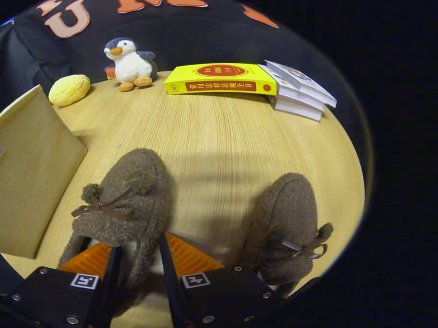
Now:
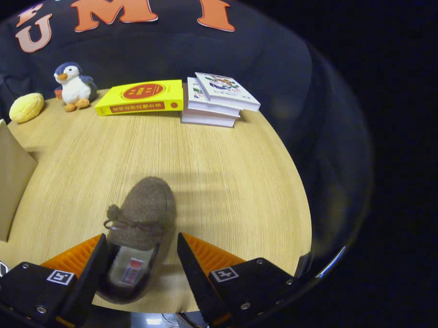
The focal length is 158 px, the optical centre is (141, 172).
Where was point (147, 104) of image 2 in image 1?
[235, 83]
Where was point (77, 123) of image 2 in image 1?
[140, 102]
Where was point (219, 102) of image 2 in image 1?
[307, 92]
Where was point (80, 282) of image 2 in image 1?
on the gripper
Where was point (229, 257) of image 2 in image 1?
on the gripper
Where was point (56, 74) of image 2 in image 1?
[107, 48]
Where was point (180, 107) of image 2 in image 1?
[274, 91]
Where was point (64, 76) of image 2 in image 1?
[118, 51]
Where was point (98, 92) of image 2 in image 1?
[158, 73]
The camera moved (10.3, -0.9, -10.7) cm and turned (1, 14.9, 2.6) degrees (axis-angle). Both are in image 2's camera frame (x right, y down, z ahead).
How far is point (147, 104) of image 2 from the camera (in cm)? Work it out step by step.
Same point in image 1: (235, 83)
Lens distortion: too large to triangulate
Depth ≈ 38.5 cm
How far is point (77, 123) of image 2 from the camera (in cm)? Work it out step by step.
Same point in image 1: (140, 102)
Lens distortion: too large to triangulate
Depth ≈ 44.9 cm
